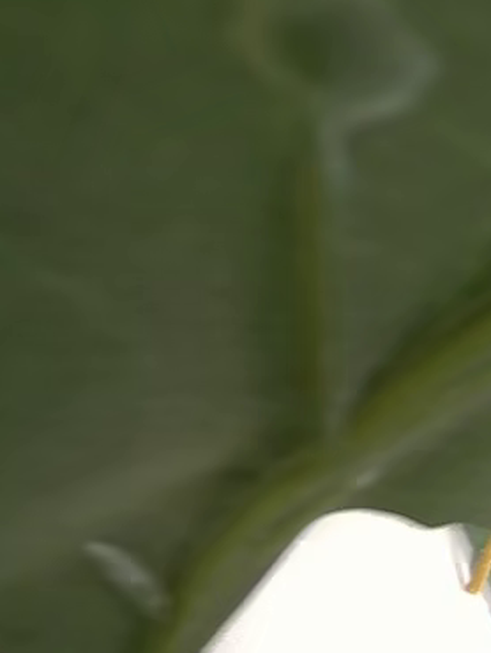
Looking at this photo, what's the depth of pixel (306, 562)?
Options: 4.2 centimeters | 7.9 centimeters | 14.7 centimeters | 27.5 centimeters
14.7 centimeters

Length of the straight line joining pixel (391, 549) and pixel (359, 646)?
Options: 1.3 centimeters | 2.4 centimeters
2.4 centimeters

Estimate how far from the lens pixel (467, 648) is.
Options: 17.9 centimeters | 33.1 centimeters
17.9 centimeters

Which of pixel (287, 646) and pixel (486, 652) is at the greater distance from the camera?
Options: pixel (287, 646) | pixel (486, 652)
pixel (486, 652)

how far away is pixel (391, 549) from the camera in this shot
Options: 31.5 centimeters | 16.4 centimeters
16.4 centimeters

